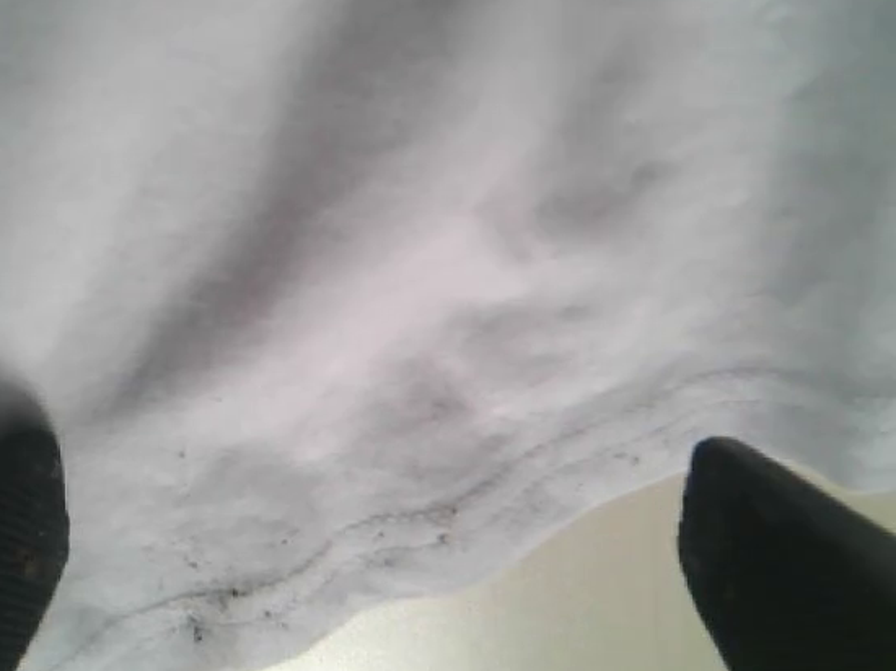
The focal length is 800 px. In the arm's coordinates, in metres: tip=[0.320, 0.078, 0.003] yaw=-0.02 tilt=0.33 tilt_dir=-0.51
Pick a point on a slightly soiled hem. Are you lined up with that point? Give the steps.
Slightly soiled hem: at (391, 536)
Where the gripper would land: (347, 418)
Offset right in the image ≈ 0.008 m
Offset up in the image ≈ -0.027 m
Image right, in the arm's axes = (cos(yaw), sin(yaw)) = (cos(-0.02), sin(-0.02)) = (1.000, -0.020)
Image up, in the arm's axes = (-sin(yaw), cos(yaw)) = (0.020, 1.000)
Move = offset right × image right + offset up × image up = 0.008 × (1.000, -0.020) + (-0.027) × (0.020, 1.000) = (0.007, -0.027) m
Target = tip + move = (0.320, 0.078) + (0.007, -0.027) = (0.327, 0.051) m
Length of the move = √(0.007² + (-0.027)²) = 0.028 m
Lined up (within 0.02 m)? 0.028 ≥ 0.02, so no
